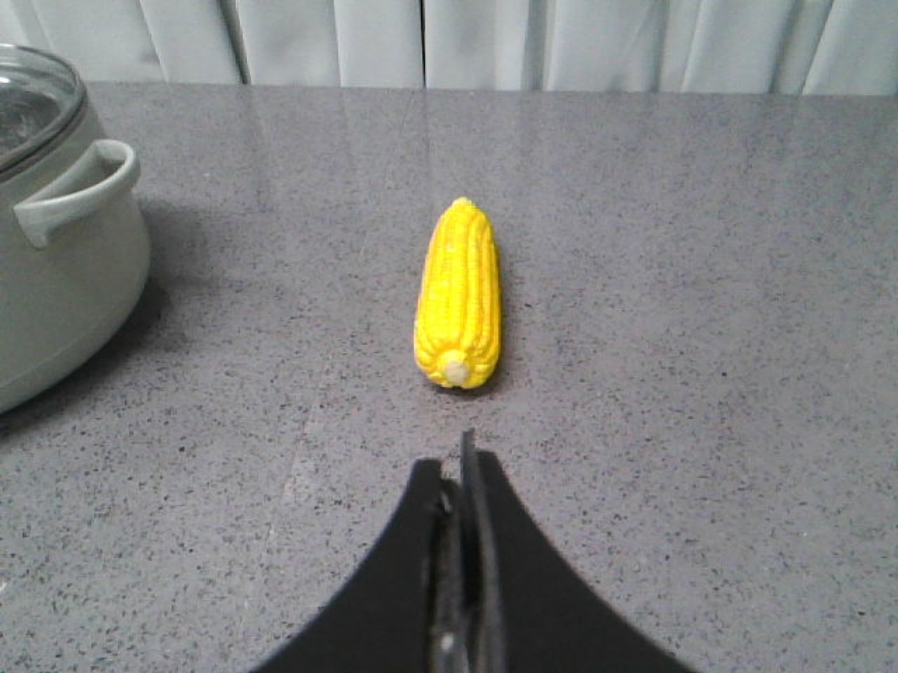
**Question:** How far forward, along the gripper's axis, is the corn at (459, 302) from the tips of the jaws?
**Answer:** 269 mm

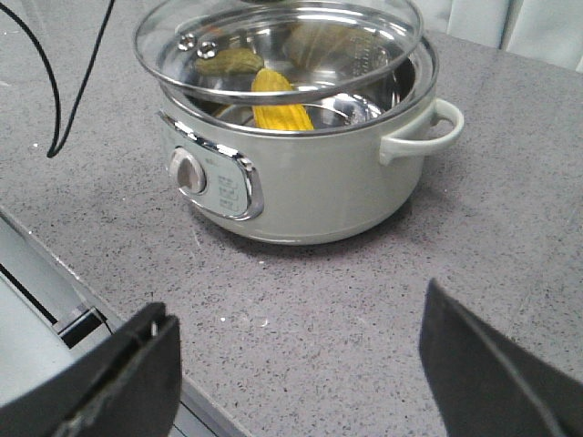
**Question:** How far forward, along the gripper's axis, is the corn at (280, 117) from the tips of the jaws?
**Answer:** 292 mm

